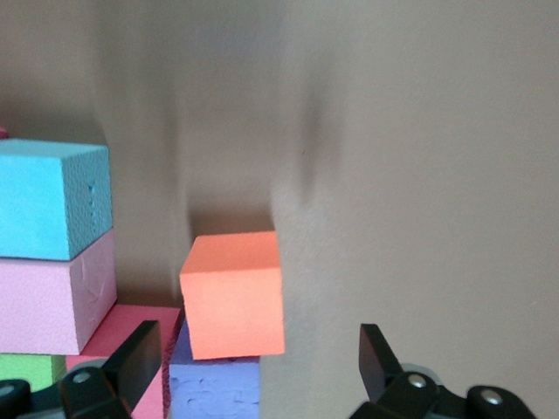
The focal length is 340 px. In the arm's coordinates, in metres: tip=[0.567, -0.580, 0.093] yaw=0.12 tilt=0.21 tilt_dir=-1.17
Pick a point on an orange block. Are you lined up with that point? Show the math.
Orange block: pixel (231, 271)
Where the gripper would land: (260, 313)
Error right in the image ≈ -0.014 m
Error up in the image ≈ 0.026 m
Image right, in the arm's axes = (cos(yaw), sin(yaw)) = (cos(0.12), sin(0.12)) = (0.993, 0.120)
Image up, in the arm's axes = (-sin(yaw), cos(yaw)) = (-0.120, 0.993)
Move = error right × image right + error up × image up = -0.014 × (0.993, 0.120) + 0.026 × (-0.120, 0.993) = (-0.017, 0.024) m
New position = tip + move = (0.567, -0.580) + (-0.017, 0.024) = (0.550, -0.556) m
Distance to move = √((-0.017)² + 0.024²) = 0.029 m
Lined up (within 0.02 m)? 0.029 ≥ 0.02, so no
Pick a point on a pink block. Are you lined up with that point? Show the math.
Pink block: pixel (55, 303)
Where the gripper would land: (260, 313)
Error right in the image ≈ -0.119 m
Error up in the image ≈ 0.002 m
Image right, in the arm's axes = (cos(yaw), sin(yaw)) = (cos(0.12), sin(0.12)) = (0.993, 0.120)
Image up, in the arm's axes = (-sin(yaw), cos(yaw)) = (-0.120, 0.993)
Move = error right × image right + error up × image up = -0.119 × (0.993, 0.120) + 0.002 × (-0.120, 0.993) = (-0.118, -0.012) m
New position = tip + move = (0.567, -0.580) + (-0.118, -0.012) = (0.449, -0.592) m
Distance to move = √((-0.118)² + (-0.012)²) = 0.119 m
Lined up (within 0.02 m)? 0.119 ≥ 0.02, so no
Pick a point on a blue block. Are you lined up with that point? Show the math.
Blue block: pixel (55, 183)
Where the gripper would land: (260, 313)
Error right in the image ≈ -0.105 m
Error up in the image ≈ 0.072 m
Image right, in the arm's axes = (cos(yaw), sin(yaw)) = (cos(0.12), sin(0.12)) = (0.993, 0.120)
Image up, in the arm's axes = (-sin(yaw), cos(yaw)) = (-0.120, 0.993)
Move = error right × image right + error up × image up = -0.105 × (0.993, 0.120) + 0.072 × (-0.120, 0.993) = (-0.113, 0.059) m
New position = tip + move = (0.567, -0.580) + (-0.113, 0.059) = (0.454, -0.521) m
Distance to move = √((-0.113)² + 0.059²) = 0.127 m
Lined up (within 0.02 m)? 0.127 ≥ 0.02, so no
